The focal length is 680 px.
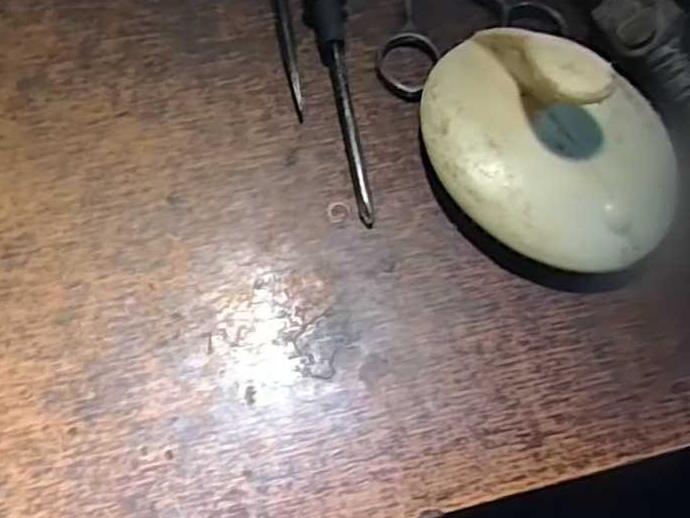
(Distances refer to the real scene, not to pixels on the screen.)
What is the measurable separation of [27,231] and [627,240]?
0.620 ft

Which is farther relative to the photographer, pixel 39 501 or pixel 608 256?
pixel 608 256

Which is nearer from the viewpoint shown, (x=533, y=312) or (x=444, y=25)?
(x=533, y=312)

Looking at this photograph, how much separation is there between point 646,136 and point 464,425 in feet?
0.362

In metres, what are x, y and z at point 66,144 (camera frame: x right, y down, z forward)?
(-0.097, -0.040, 0.231)

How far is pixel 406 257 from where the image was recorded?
0.727 ft

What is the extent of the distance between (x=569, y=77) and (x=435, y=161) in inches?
1.81

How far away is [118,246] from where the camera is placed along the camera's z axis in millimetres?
215

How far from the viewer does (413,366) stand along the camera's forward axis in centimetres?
20.5

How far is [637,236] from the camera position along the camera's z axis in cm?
21.2

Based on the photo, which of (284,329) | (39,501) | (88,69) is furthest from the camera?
(88,69)

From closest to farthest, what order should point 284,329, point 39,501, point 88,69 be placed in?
point 39,501
point 284,329
point 88,69

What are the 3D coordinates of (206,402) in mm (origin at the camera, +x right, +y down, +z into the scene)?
(-41, 42, 196)

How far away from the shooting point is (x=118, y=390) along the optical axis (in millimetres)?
195

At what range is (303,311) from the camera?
0.212 m

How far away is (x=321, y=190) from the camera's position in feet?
0.754

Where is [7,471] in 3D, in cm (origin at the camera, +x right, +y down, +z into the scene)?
(-9.6, 6.0, 18.3)

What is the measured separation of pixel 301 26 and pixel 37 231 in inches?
4.87

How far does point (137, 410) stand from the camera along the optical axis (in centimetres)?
19.3

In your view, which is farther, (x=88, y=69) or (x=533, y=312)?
(x=88, y=69)

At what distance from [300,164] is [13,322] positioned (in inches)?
4.18

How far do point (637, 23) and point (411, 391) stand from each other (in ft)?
0.502

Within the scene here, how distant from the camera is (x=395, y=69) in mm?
254
